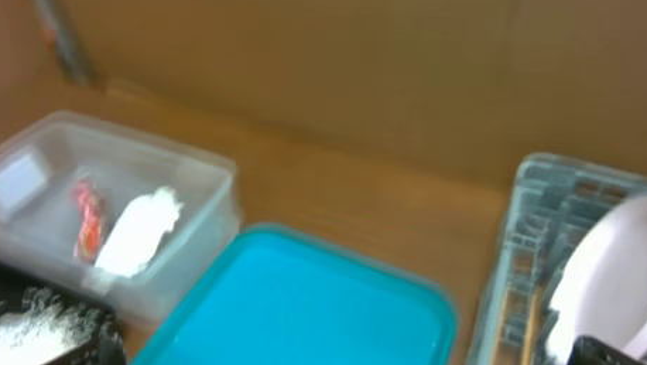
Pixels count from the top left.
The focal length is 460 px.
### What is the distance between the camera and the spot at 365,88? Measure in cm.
Around 67.2 centimetres.

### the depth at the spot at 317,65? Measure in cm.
I'd say 68.5 centimetres.

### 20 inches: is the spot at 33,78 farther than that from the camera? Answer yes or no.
yes

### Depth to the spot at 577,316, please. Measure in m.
The spot at 577,316 sits about 0.446 metres away.

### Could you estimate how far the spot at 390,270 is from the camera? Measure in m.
Approximately 0.570 metres.

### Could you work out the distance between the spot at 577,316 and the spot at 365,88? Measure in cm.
~40.4 centimetres

